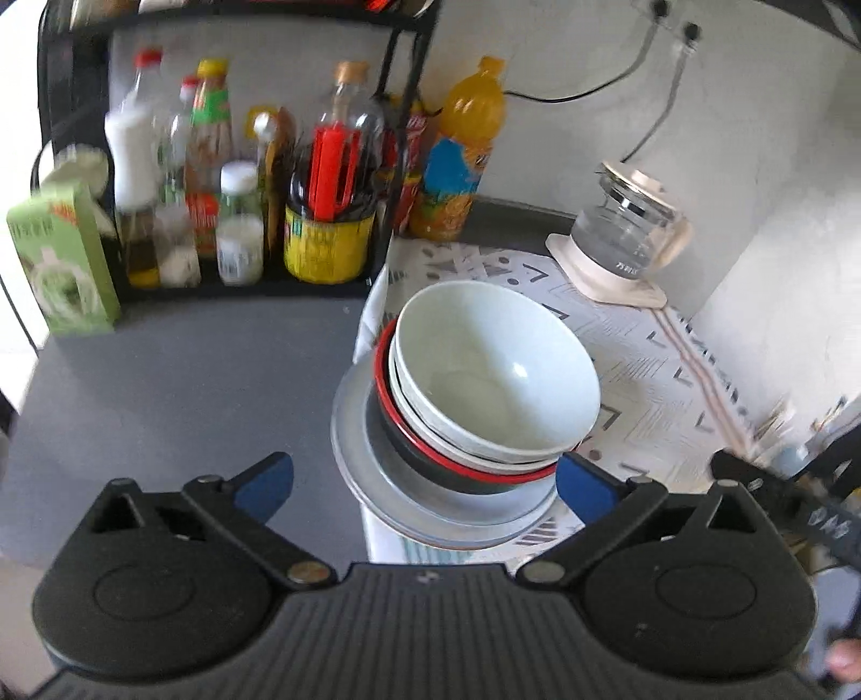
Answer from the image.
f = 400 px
Prompt: Please tell me the depth of the patterned cloth located at (671, 409) as seen from the camera. [centimeters] A rough figure will do. Format: JSON
Response: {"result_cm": 50}

Prompt: From this photo, how wide is the white bowl located at (491, 370), in centimeters? A rough figure will do. Format: JSON
Response: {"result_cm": 15}

Prompt: How far is the white bowl located at (491, 370) from where the picture was taken, in centimeters? A rough figure will do. Format: JSON
Response: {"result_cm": 34}

Prompt: Please report the distance between the lens and the red bowl located at (381, 356). [centimeters] A rough figure will do. Format: JSON
Response: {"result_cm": 28}

